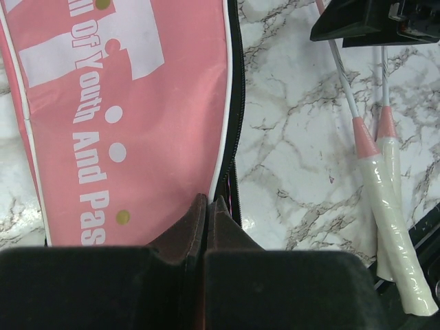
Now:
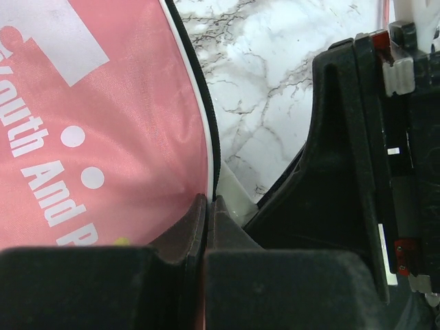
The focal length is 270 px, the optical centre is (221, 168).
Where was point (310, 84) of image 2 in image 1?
[325, 102]
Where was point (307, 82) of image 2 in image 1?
[322, 101]
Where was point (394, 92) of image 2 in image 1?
moved
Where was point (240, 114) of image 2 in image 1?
[264, 130]
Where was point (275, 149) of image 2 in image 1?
[294, 159]
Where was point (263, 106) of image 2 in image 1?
[284, 123]
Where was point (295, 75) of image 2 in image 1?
[312, 95]
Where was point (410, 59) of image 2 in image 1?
moved
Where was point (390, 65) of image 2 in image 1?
moved
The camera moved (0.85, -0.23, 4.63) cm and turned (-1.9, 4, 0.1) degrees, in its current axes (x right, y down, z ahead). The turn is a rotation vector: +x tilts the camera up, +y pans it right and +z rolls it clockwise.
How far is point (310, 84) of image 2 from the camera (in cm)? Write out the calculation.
Match in image 1: (325, 102)
Lens distortion: small
Corrected for the turn = (325, 102) rotated by (1.9, -4, -0.1) degrees = (305, 94)
Parallax in y = 94 - 84 = 10 px
Pixels from centre = 94 - 168 = -74 px
Depth = (focal length * move down - pixels from centre * move ahead) / parallax = (270 * (-0.23) - (-74) * 4.63) / 10 = (-62.1 - (-342.62)) / 10 = 280.52 / 10 = 28.1 cm
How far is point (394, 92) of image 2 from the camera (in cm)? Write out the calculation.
Match in image 1: it moved, so can't triangulate
Depth: about 7.6 cm
